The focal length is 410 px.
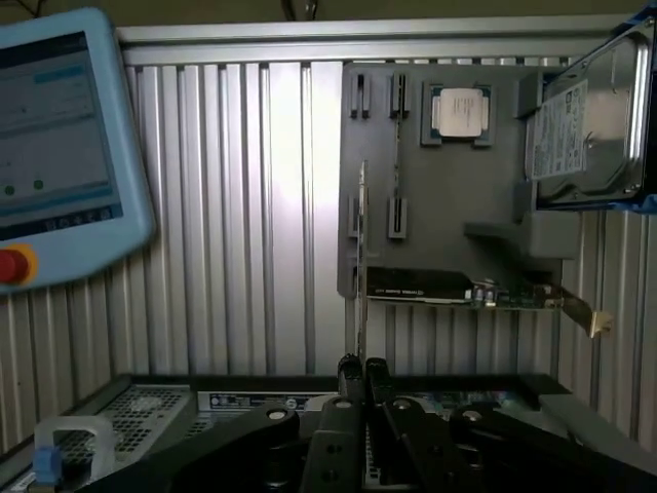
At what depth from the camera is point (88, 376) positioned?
0.400 metres

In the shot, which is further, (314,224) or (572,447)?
(314,224)

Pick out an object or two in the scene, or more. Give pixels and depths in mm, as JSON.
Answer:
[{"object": "light-blue handheld pendant", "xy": [62, 154], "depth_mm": 351}]

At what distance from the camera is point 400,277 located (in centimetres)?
32.7

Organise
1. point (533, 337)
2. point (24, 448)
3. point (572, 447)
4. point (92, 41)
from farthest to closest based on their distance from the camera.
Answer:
point (533, 337) → point (92, 41) → point (24, 448) → point (572, 447)

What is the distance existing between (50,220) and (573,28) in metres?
0.503

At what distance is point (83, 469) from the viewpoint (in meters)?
0.262

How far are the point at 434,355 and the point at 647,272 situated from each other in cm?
21.6

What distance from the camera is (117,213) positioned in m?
0.351

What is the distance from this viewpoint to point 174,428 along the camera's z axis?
1.071ft

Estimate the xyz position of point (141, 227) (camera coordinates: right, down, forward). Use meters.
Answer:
(-0.163, -0.020, 0.350)

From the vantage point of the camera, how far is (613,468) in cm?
7.7

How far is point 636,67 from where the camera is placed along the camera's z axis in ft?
0.745

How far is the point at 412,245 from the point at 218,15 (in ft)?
3.781

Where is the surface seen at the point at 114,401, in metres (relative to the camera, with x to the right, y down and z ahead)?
(-0.192, 0.135, 0.360)

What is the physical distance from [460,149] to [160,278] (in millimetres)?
310

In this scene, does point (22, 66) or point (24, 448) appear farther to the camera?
point (22, 66)

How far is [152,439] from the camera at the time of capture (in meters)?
0.300
